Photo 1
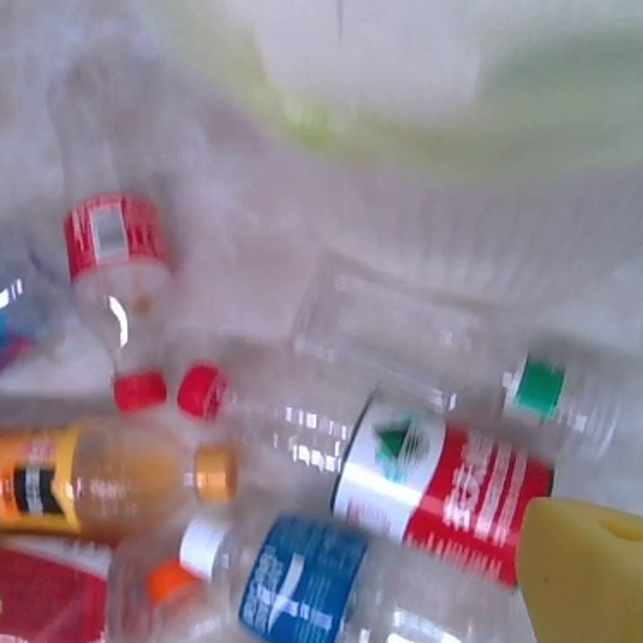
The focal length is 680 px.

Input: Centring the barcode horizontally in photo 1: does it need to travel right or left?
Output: right
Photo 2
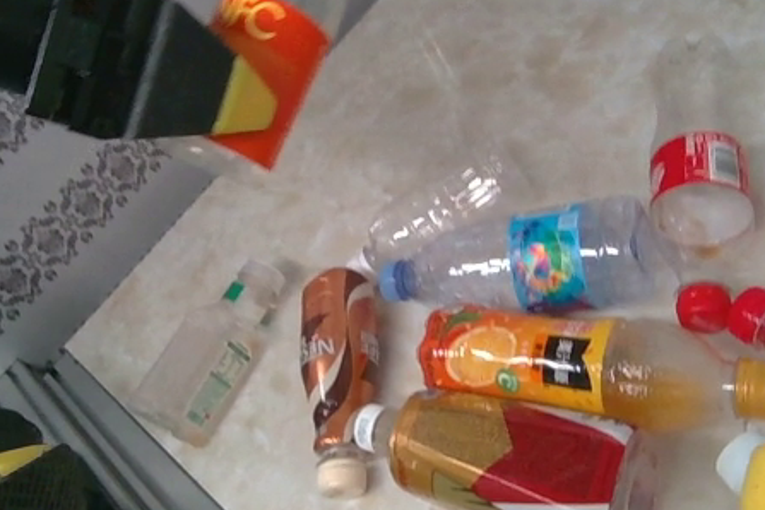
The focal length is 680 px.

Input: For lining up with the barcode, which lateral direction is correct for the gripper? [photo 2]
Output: right
